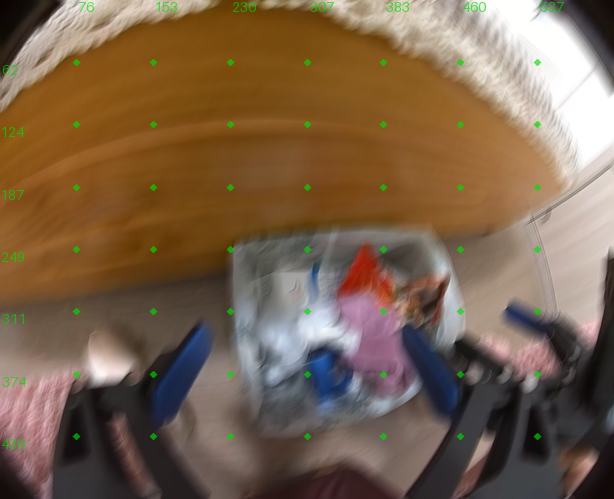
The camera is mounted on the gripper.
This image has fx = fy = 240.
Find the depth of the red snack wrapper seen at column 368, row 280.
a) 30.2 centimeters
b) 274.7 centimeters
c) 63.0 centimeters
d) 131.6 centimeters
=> a) 30.2 centimeters
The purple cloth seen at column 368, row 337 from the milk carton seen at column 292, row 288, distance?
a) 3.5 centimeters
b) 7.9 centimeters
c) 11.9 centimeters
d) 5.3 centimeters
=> c) 11.9 centimeters
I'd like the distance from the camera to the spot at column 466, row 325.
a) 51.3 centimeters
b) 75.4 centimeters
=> a) 51.3 centimeters
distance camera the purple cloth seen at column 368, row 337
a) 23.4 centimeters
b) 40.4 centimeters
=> a) 23.4 centimeters
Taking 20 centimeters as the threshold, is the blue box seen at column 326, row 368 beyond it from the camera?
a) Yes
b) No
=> a) Yes
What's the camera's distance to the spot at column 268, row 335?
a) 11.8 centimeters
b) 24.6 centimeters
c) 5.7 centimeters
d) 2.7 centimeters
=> b) 24.6 centimeters
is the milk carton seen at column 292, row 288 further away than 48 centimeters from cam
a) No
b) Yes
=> a) No
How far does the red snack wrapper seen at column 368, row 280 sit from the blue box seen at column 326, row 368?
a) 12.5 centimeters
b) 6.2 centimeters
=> a) 12.5 centimeters
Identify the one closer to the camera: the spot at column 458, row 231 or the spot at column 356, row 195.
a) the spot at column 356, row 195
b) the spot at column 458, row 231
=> a) the spot at column 356, row 195
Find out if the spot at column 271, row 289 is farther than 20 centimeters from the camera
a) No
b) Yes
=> b) Yes
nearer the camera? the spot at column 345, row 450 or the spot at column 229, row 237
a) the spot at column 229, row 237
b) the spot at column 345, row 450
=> a) the spot at column 229, row 237
